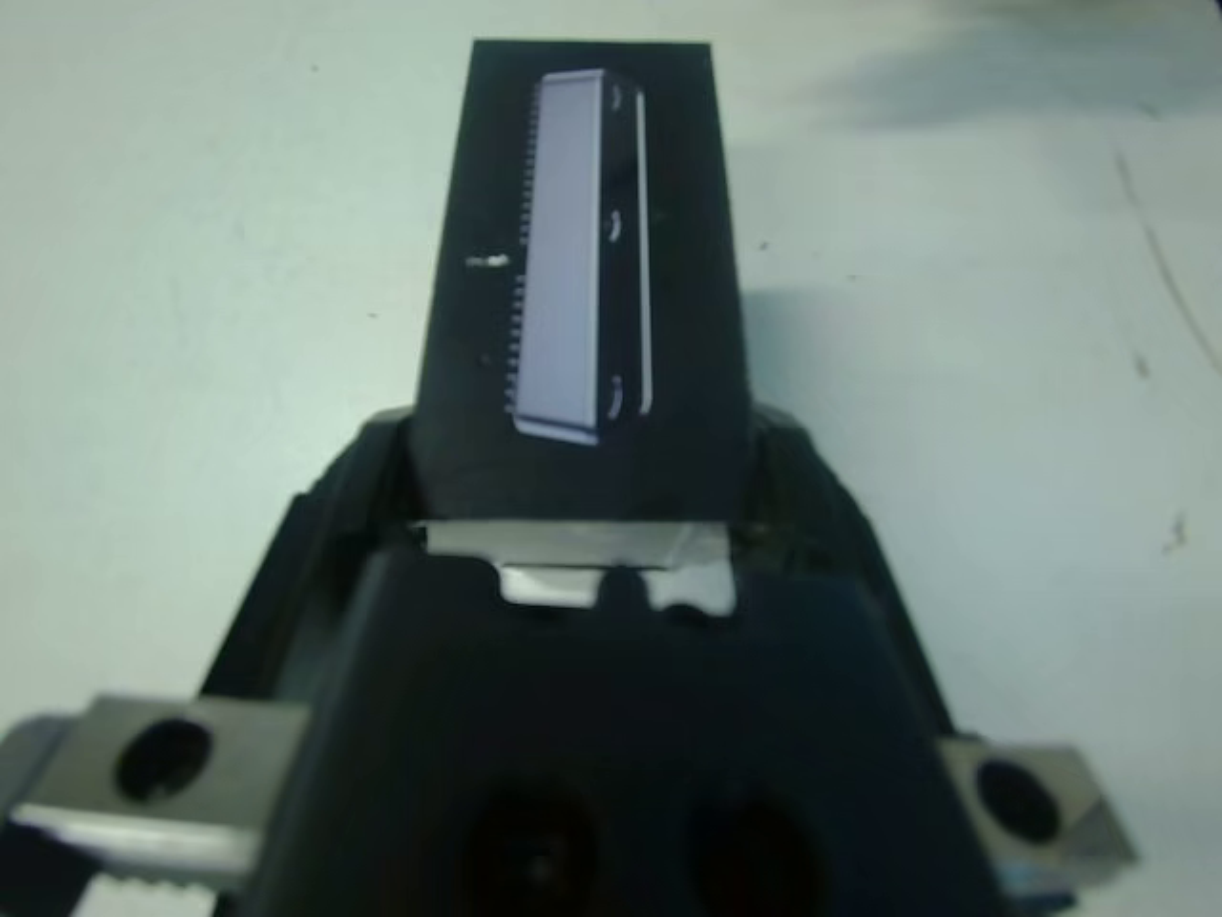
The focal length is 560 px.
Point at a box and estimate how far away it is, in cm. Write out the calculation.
Location: (583, 377)
Endpoints: (435, 280), (735, 282)
Span in the image = √((735 − 435)² + (282 − 280)²) = 300 px
Actual span ≈ 5.6 cm
Depth = focal length × actual span / span in the image = 560 × 5.6 / 300 = 10.5 cm
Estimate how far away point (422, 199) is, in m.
0.23
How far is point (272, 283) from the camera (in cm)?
23.5
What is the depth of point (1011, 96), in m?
0.20
